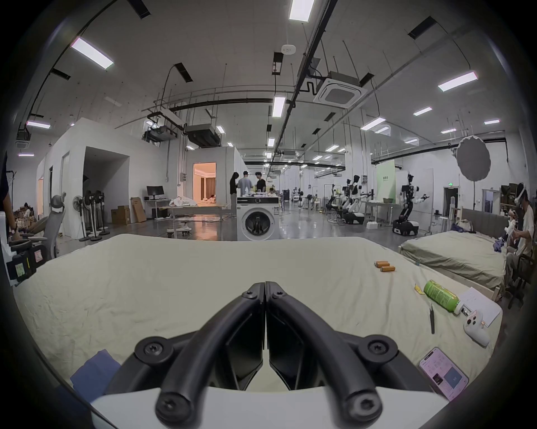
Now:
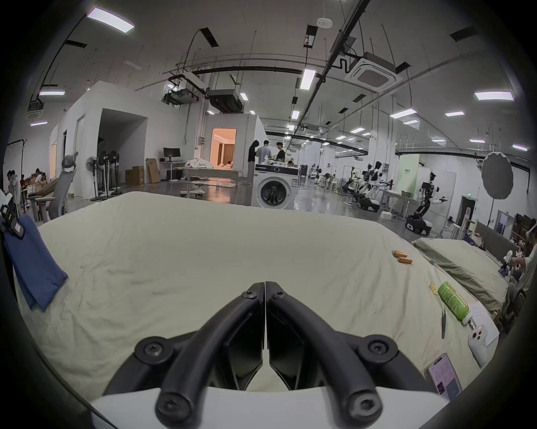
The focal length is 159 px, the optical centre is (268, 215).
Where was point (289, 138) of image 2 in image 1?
[267, 166]
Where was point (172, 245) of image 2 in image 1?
[167, 286]
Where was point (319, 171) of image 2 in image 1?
[301, 193]
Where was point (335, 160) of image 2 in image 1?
[315, 181]
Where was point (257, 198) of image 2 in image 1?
[243, 231]
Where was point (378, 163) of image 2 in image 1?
[356, 177]
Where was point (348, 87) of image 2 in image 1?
[318, 108]
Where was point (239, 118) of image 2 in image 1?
[217, 152]
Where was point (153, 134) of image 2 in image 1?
[135, 172]
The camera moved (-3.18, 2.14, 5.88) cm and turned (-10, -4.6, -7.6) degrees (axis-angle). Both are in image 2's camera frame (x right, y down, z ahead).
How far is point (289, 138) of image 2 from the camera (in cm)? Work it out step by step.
In image 1: (267, 166)
Lens distortion: too large to triangulate
Depth: about 742.5 cm
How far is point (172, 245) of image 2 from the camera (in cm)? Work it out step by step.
In image 1: (167, 286)
Lens distortion: too large to triangulate
Depth: about 45.1 cm
